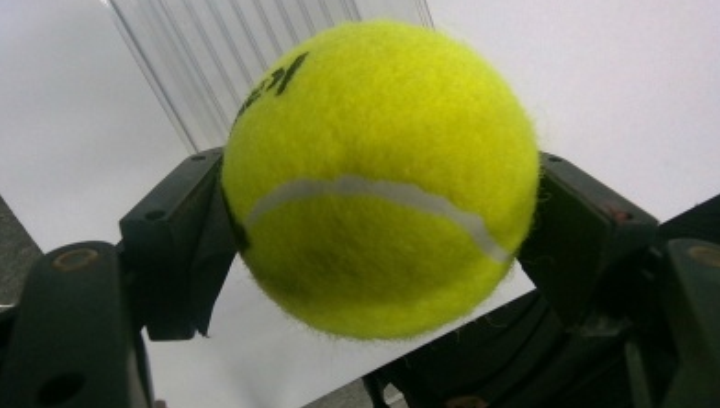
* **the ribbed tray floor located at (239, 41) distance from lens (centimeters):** 19.7
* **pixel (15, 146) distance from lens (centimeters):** 18.6
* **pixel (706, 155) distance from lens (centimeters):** 29.7
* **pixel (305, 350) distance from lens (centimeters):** 25.7
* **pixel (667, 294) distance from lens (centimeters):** 6.8
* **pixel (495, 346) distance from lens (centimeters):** 35.3
